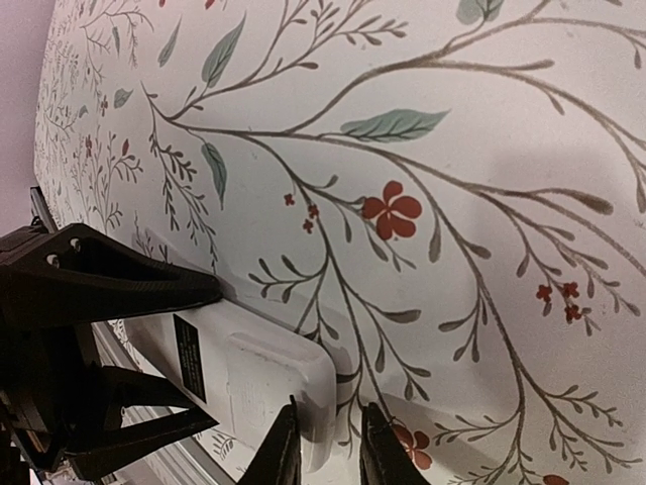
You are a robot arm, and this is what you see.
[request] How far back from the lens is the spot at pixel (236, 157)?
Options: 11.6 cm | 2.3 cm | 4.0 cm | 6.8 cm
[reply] 11.6 cm
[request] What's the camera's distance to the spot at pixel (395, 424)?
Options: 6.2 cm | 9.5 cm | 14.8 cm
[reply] 9.5 cm
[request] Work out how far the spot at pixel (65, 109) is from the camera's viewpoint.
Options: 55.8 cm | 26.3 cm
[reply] 26.3 cm
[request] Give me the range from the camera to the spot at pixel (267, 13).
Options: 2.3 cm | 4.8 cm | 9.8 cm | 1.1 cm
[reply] 9.8 cm
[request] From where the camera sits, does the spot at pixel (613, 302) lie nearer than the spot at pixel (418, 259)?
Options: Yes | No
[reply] Yes
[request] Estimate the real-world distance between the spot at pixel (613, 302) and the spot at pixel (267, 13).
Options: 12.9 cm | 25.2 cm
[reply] 12.9 cm
